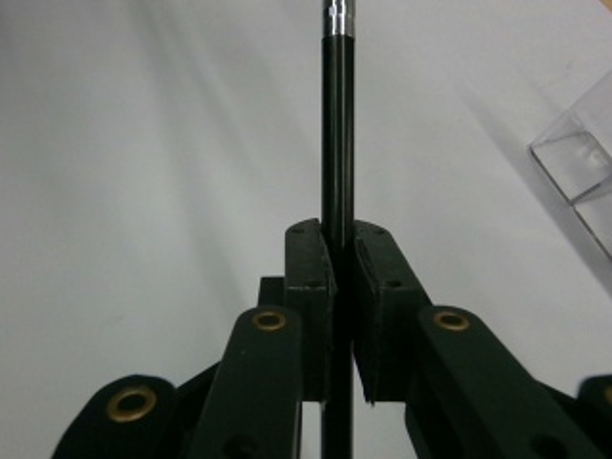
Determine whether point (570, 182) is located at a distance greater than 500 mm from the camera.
No

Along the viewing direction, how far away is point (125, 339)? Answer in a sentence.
Seen from the camera, point (125, 339) lies at a depth of 154 mm.

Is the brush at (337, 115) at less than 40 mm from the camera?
No

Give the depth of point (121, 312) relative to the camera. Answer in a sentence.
Relative to the camera, point (121, 312) sits at a depth of 158 mm.

